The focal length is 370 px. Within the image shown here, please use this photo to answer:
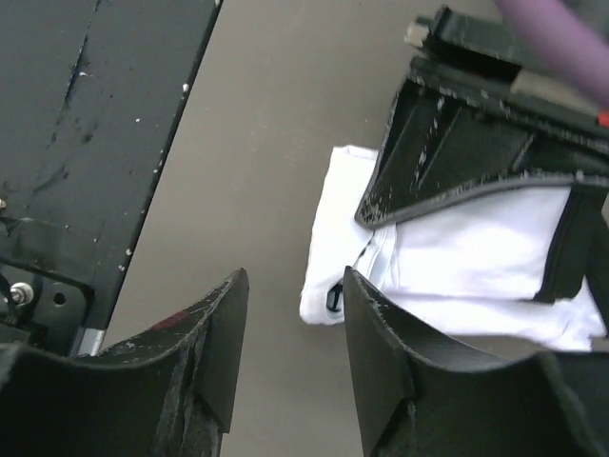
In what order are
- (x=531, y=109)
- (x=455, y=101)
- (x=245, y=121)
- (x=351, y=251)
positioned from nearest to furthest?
(x=531, y=109), (x=455, y=101), (x=351, y=251), (x=245, y=121)

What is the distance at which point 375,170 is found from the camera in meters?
0.193

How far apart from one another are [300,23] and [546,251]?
0.192 meters

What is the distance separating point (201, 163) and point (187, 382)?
0.172 metres

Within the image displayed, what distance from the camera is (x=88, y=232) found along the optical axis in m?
0.215

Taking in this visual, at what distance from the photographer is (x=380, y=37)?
22.2cm

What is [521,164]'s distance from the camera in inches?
5.56

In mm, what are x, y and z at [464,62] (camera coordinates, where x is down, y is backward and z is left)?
(-69, -150, -65)

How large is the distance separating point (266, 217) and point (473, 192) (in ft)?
0.373

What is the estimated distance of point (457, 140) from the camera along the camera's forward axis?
6.33 inches

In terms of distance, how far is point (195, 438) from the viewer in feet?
0.236

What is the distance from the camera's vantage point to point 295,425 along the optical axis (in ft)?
0.743

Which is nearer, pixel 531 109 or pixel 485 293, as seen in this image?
pixel 531 109

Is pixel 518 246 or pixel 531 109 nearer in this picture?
pixel 531 109

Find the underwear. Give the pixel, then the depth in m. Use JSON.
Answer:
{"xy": [457, 258], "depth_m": 0.201}

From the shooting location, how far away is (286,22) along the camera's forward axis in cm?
21.9

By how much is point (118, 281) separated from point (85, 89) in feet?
0.368

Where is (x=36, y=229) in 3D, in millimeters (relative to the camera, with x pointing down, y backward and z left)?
(-1, -211, 153)
